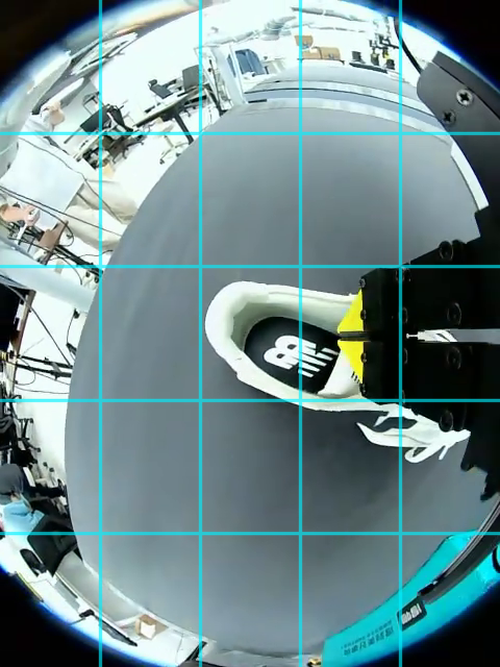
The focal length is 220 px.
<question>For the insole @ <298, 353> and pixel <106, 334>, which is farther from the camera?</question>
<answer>Pixel <106, 334>.</answer>
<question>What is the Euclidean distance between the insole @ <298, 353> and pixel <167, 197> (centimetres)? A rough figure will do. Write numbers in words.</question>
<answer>Thirty-nine centimetres.</answer>
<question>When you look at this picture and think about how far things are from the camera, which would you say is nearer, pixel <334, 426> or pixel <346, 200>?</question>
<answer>Pixel <334, 426>.</answer>
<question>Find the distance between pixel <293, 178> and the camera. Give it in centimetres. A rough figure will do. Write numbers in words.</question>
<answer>Twenty-eight centimetres.</answer>
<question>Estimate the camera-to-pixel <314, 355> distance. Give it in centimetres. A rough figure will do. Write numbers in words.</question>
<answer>Eighteen centimetres.</answer>
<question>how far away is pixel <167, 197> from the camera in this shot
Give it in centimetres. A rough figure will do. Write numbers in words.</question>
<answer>Thirty-five centimetres.</answer>
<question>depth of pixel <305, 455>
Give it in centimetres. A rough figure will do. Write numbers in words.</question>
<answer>Twenty centimetres.</answer>
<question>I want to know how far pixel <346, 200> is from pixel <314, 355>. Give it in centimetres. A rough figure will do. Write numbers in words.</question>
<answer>Twenty-three centimetres.</answer>
